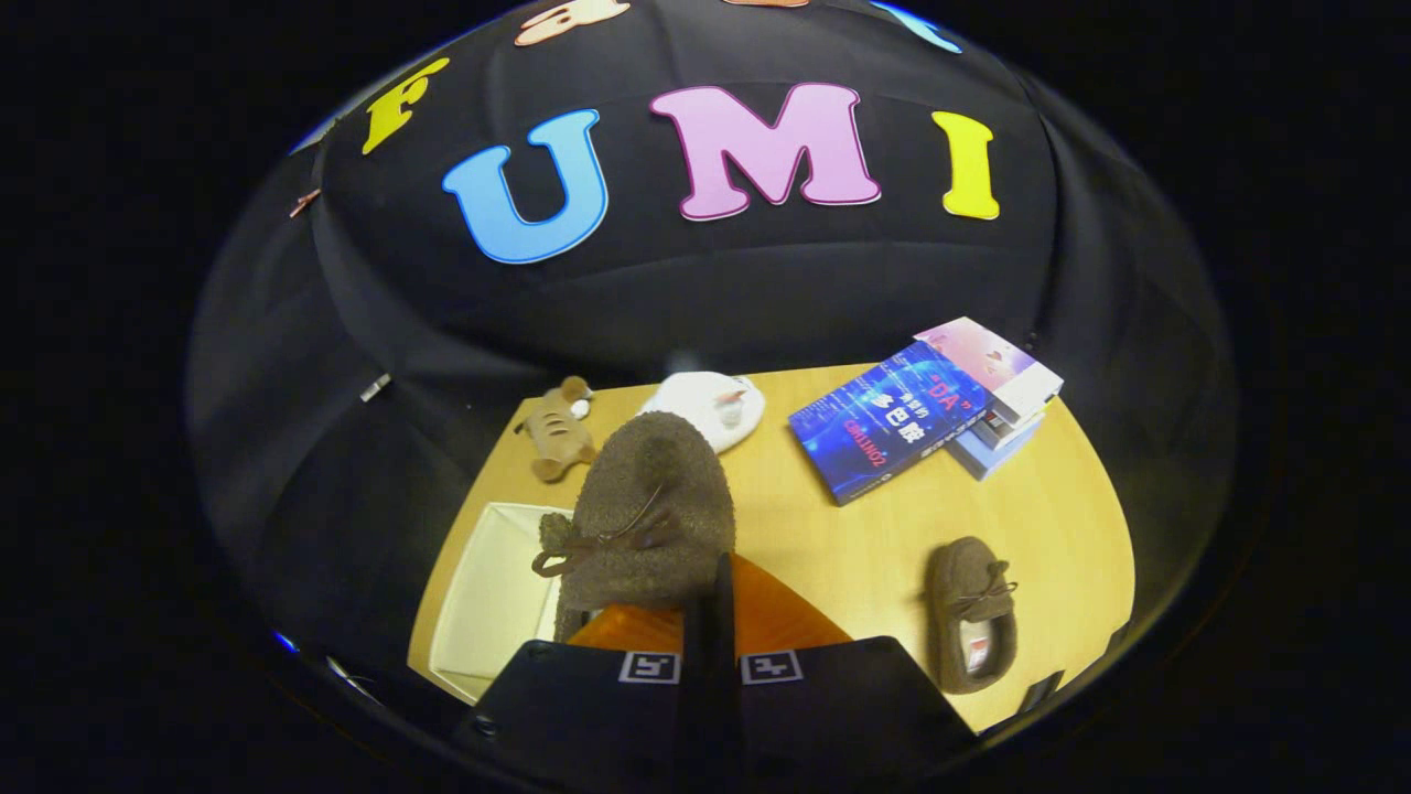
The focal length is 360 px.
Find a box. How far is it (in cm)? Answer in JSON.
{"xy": [884, 420], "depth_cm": 46.0}
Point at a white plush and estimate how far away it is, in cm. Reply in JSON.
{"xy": [688, 395], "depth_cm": 49.8}
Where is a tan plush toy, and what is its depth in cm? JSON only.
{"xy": [560, 437], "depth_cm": 57.4}
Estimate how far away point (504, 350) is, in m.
0.757
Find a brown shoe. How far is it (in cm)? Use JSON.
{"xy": [972, 602], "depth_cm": 23.9}
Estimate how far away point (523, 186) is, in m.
0.468
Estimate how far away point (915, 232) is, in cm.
54.6
